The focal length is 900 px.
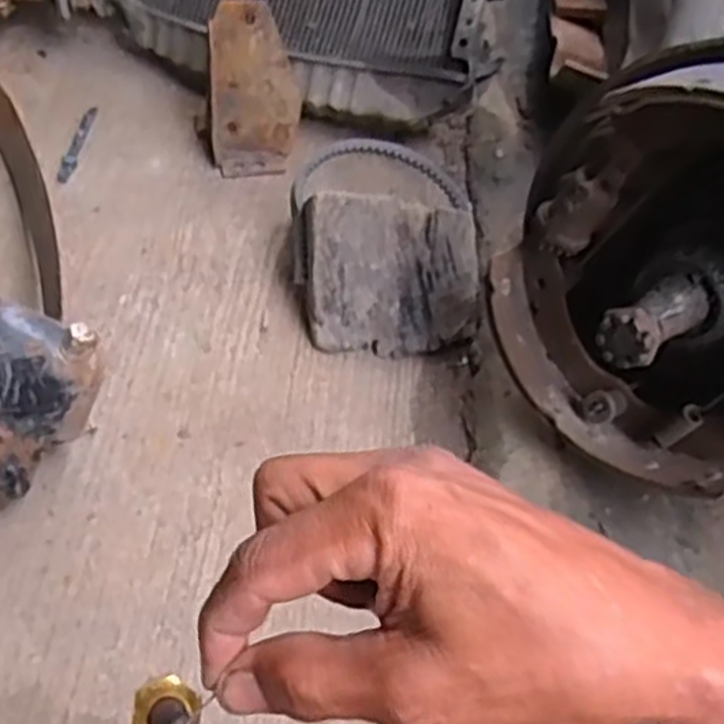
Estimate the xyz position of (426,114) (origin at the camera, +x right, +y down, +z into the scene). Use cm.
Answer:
(7.7, -30.1, 111.2)

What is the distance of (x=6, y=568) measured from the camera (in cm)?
73.9

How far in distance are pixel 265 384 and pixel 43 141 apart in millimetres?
490

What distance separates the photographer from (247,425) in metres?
0.873

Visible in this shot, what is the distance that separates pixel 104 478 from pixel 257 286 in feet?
0.956

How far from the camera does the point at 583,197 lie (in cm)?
73.8

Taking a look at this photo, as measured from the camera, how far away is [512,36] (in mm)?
1354

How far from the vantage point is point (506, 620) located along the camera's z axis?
0.236 metres

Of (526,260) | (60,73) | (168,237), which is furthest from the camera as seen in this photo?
(60,73)

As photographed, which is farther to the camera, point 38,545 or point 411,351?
point 411,351

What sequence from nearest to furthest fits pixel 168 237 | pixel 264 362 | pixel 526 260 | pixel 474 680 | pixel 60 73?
1. pixel 474 680
2. pixel 526 260
3. pixel 264 362
4. pixel 168 237
5. pixel 60 73

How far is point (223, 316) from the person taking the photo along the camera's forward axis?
37.92 inches

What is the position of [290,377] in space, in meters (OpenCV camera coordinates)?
(-0.073, 0.016, 0.915)

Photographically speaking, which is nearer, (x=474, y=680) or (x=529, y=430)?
(x=474, y=680)

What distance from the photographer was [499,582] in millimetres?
239

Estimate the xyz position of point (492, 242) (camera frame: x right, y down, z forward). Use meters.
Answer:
(0.149, -0.138, 1.061)

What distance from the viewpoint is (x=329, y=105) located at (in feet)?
3.756

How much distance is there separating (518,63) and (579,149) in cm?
56.1

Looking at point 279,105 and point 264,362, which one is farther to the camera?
point 279,105

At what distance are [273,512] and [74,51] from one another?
117.0 centimetres

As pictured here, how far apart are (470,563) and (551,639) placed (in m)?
0.027

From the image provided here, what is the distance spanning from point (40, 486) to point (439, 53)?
0.693 m

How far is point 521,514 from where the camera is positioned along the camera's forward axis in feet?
0.843
